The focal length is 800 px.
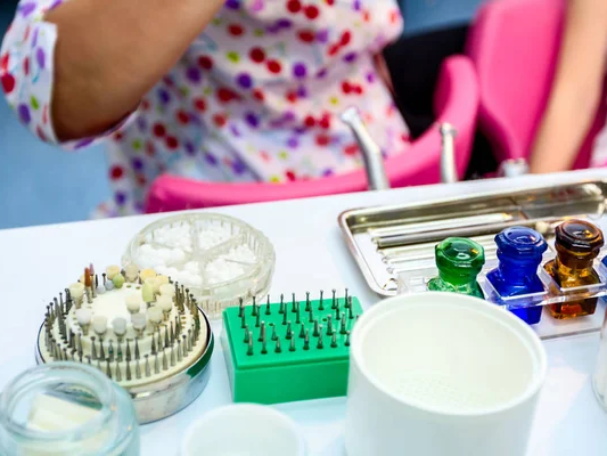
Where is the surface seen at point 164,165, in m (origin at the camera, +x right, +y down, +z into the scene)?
(-0.16, -0.07, 0.94)

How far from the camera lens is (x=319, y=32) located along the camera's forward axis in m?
0.86

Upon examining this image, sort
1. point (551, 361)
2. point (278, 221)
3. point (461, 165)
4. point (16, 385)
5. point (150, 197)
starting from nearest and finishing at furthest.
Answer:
point (16, 385)
point (551, 361)
point (278, 221)
point (150, 197)
point (461, 165)

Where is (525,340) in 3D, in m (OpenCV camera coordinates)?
(0.12, 0.06, 0.42)

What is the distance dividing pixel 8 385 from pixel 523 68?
82 cm

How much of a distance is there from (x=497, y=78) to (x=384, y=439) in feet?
2.39

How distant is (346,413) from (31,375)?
16 centimetres

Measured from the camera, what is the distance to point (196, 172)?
2.99 feet

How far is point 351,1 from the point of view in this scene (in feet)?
2.86

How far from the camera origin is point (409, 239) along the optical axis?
61 cm

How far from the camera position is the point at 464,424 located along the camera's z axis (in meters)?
0.37

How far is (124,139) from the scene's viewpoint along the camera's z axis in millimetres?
965

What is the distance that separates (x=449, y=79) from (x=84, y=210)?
0.86m

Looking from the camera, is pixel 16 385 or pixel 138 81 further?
pixel 138 81

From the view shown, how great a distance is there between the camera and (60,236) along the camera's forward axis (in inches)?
24.2

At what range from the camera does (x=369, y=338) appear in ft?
1.40

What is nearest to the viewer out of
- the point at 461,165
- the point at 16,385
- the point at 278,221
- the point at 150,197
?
the point at 16,385

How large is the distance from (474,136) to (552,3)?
0.20 m

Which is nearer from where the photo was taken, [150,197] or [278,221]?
[278,221]

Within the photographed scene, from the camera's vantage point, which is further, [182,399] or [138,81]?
[138,81]

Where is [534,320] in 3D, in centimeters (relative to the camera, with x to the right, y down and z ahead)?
(15, 6, 52)

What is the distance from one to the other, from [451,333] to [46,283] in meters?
0.29

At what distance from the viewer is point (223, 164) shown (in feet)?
2.94
